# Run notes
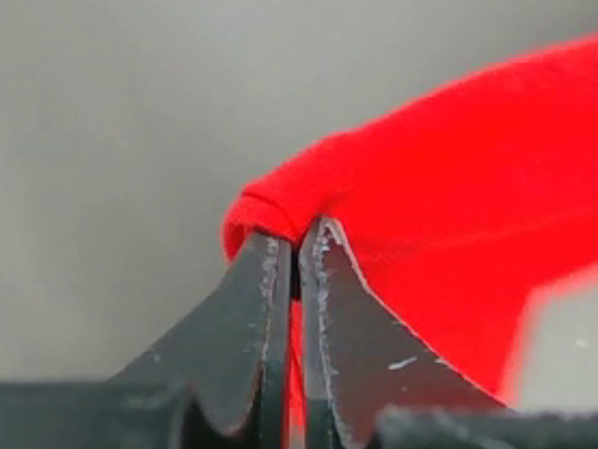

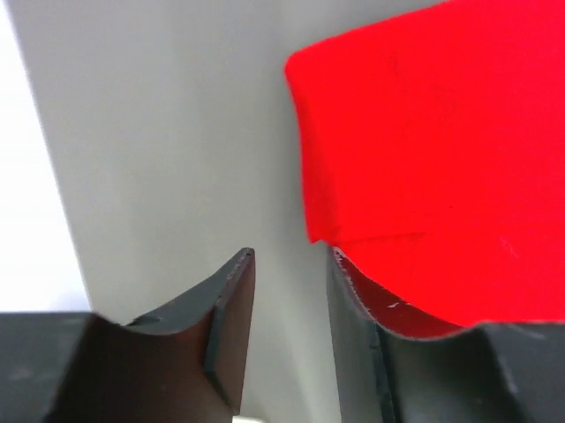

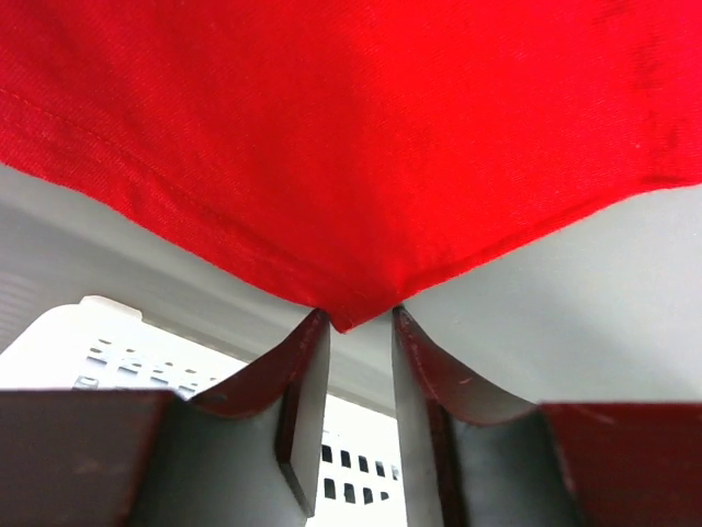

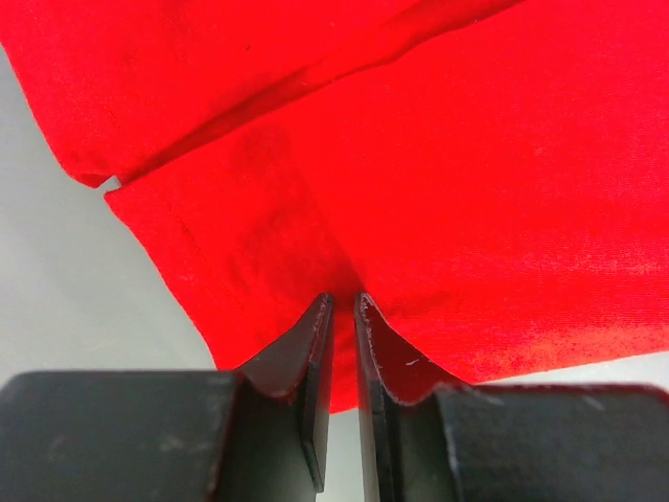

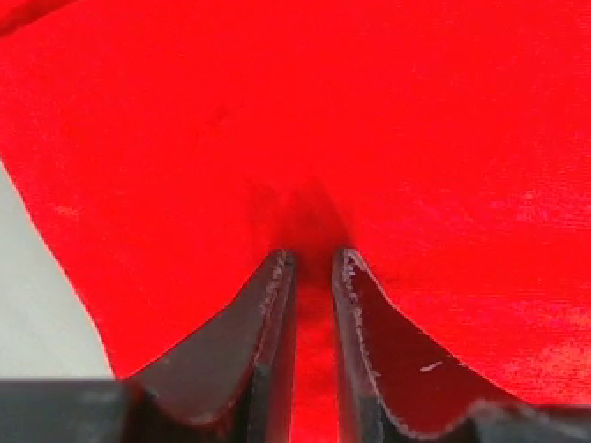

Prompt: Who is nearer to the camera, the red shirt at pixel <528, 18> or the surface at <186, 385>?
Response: The surface at <186, 385>.

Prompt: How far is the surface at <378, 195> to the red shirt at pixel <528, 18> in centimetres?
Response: Around 4.3cm.

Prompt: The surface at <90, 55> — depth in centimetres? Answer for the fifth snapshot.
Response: Around 13.6cm.

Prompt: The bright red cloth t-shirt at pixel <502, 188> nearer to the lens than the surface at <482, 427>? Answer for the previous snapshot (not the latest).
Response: No.

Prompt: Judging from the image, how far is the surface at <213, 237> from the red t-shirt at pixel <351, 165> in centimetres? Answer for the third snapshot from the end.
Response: Around 4.8cm.

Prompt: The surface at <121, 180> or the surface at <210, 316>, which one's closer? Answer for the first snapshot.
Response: The surface at <210, 316>.

